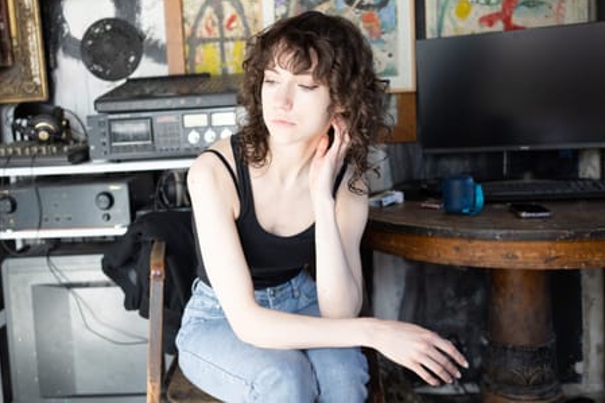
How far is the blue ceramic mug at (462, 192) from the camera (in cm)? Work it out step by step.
Edge pixels: (441, 195), (484, 195)
Actual size ≈ 11.6 cm
Size in pixels = 484 - 441 = 43 px
Focal length ≈ 630 px
Depth = focal length × actual size / size in pixels = 630 × 11.6 / 43 = 170.0 cm
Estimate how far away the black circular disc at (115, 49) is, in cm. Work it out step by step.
Edge pixels: (79, 49), (143, 49)
Actual size ≈ 24.2 cm
Size in pixels = 143 - 79 = 64 px
Depth = focal length × actual size / size in pixels = 630 × 24.2 / 64 = 238.2 cm
